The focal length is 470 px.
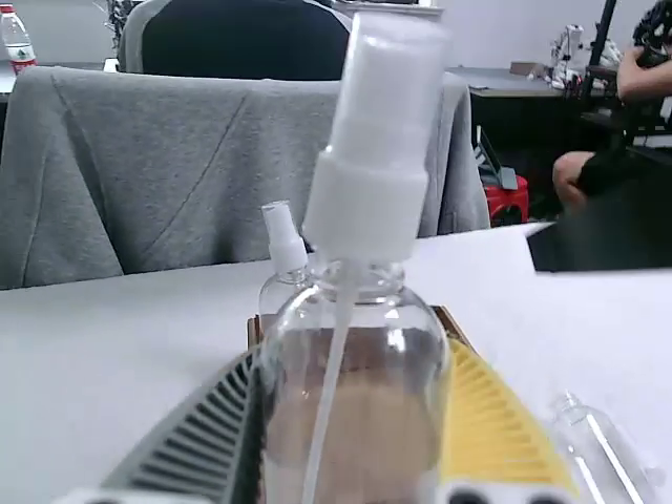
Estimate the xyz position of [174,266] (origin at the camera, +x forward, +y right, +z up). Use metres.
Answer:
(0.571, -0.196, -0.014)

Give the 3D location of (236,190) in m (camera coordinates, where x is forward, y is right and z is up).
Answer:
(0.541, -0.115, 0.073)

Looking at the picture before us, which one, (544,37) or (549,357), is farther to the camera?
(544,37)

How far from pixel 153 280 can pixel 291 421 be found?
0.474m

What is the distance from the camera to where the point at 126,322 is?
0.467m

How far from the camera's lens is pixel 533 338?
46.0cm

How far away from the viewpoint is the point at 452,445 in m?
0.088

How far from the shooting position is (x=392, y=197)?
83 millimetres

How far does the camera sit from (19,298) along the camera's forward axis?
1.639 ft

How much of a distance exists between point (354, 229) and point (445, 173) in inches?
22.20

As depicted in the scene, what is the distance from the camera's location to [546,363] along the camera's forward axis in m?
0.429

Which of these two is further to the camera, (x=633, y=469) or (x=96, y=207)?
(x=96, y=207)

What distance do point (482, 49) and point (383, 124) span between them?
249.6 centimetres

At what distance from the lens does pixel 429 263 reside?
57.5 cm

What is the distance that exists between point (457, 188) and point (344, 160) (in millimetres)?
570

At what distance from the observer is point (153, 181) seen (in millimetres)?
509
